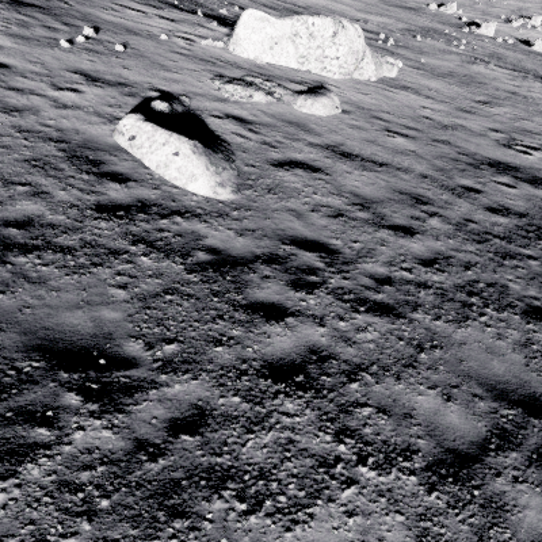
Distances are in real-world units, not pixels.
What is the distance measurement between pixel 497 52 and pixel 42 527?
4316cm

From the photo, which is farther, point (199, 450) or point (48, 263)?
point (48, 263)

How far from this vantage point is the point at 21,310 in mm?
5542

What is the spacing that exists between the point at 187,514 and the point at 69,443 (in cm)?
129

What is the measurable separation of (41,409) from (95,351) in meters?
0.81

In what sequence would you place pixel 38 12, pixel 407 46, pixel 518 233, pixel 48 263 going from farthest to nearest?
1. pixel 407 46
2. pixel 38 12
3. pixel 518 233
4. pixel 48 263

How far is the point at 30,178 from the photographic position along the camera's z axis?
767 centimetres

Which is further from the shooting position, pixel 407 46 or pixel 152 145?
pixel 407 46

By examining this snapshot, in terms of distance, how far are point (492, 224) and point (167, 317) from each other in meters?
8.27

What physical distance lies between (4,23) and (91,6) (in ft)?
15.5

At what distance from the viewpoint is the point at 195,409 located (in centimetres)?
499

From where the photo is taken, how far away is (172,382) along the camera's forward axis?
204 inches

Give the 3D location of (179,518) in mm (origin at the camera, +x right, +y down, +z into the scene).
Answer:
(-763, 2105, 4181)

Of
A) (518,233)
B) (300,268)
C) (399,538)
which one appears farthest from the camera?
(518,233)

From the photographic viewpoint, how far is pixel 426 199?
10.4 meters

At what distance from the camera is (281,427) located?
5.02 meters

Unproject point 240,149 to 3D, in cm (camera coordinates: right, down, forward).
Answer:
(-71, -295, 1023)

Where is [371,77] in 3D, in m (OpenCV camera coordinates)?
(4.60, -8.80, 18.40)

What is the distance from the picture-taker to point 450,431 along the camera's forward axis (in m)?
5.40

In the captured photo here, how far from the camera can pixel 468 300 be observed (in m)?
7.57

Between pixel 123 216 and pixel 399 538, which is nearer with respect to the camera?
pixel 399 538

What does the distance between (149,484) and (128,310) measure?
2.21 m

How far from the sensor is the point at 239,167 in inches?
375
